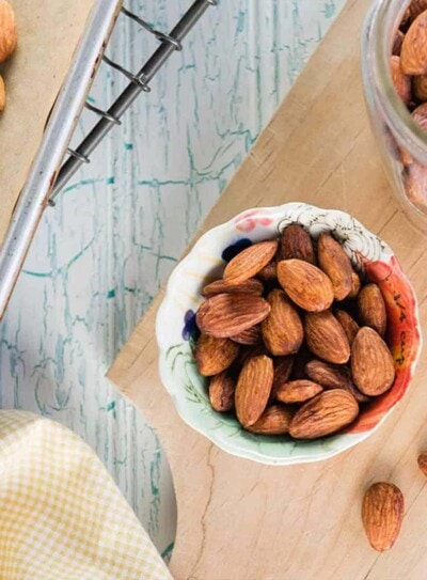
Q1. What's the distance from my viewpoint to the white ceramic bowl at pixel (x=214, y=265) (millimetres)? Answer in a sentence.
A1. Along the camera's viewing axis, the white ceramic bowl at pixel (x=214, y=265) is 489 mm out.

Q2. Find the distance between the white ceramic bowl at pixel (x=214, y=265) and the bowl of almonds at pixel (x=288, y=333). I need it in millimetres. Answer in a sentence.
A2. The straight-line distance between the white ceramic bowl at pixel (x=214, y=265) and the bowl of almonds at pixel (x=288, y=333) is 34 mm.

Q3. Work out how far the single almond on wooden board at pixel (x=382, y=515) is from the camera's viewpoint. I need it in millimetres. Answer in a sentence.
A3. From where the picture was taken, the single almond on wooden board at pixel (x=382, y=515) is about 499 mm away.

